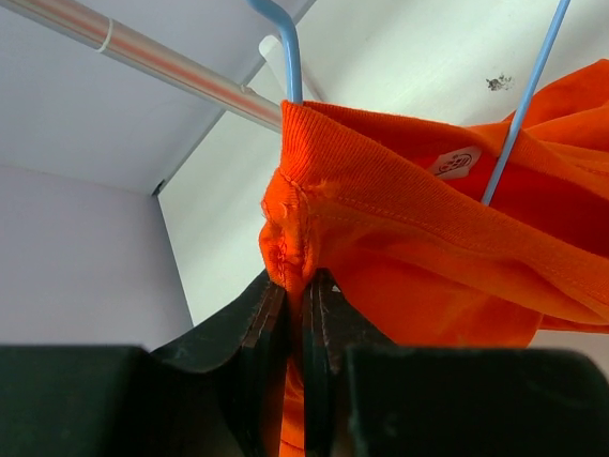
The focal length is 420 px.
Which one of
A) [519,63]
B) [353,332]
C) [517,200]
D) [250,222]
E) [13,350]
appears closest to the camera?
[13,350]

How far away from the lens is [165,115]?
0.62m

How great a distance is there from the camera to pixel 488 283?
0.17 m

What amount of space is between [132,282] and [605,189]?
1.919 feet

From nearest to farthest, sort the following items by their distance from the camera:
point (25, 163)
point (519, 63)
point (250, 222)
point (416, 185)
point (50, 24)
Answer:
point (416, 185) → point (50, 24) → point (519, 63) → point (250, 222) → point (25, 163)

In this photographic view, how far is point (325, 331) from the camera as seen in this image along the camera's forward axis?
85 millimetres

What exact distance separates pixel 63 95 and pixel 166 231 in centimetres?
26.2

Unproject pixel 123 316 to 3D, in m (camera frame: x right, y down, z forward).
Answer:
(-0.245, 0.119, 0.569)

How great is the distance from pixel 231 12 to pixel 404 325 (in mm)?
493

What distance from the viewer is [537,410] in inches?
1.20

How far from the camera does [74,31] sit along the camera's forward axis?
0.26 m

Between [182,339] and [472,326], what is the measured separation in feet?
0.49

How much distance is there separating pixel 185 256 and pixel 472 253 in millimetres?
534

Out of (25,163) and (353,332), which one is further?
(25,163)

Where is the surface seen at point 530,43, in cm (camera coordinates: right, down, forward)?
(18.5, -15.2, 33.5)

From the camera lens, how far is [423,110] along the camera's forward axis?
0.39 m

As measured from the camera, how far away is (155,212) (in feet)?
2.38

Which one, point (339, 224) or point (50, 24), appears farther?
point (50, 24)

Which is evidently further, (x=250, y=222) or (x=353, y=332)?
(x=250, y=222)

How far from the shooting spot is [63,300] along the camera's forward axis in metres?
0.53

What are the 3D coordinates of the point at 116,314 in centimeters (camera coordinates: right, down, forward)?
(-25.3, 11.5, 56.4)

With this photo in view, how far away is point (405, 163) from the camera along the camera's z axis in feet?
0.39

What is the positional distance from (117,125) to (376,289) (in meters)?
0.56
